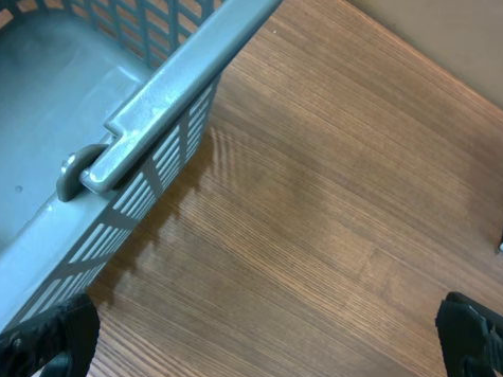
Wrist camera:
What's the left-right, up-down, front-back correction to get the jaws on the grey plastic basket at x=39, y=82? 241 mm left, 17 mm up, 300 mm forward
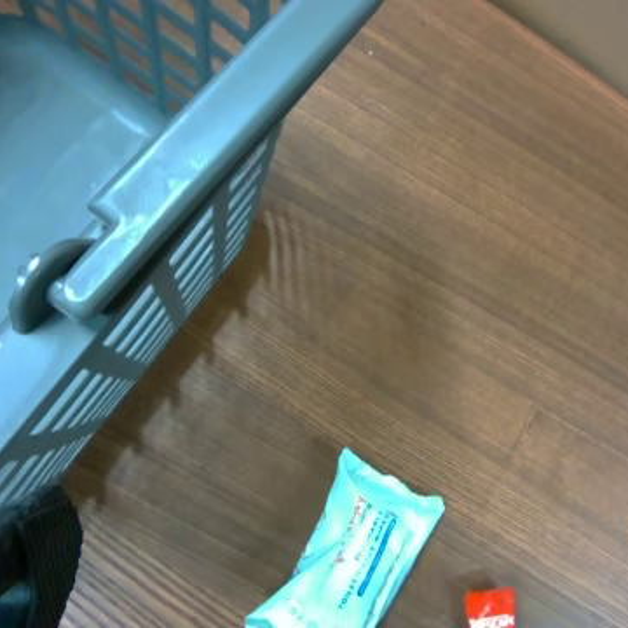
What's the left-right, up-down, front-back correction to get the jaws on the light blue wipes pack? 12 mm right, 203 mm down, 195 mm forward
